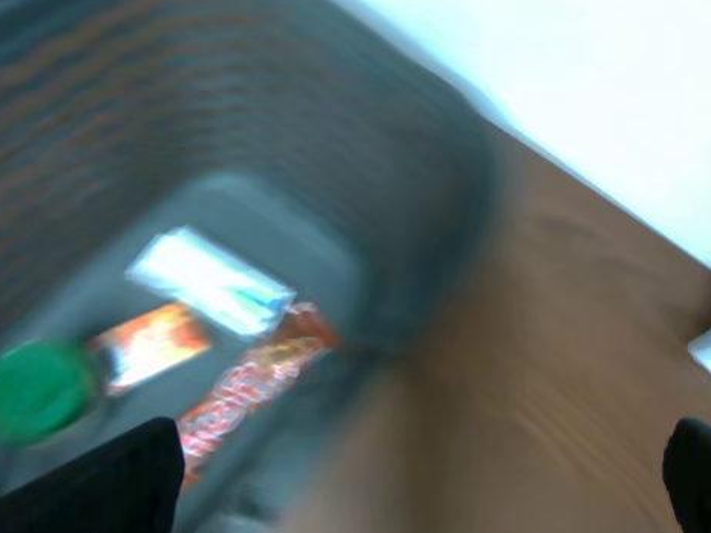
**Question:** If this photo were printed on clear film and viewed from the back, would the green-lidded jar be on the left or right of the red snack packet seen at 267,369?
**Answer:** right

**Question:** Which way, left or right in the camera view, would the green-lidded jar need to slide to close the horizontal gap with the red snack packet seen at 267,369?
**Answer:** right

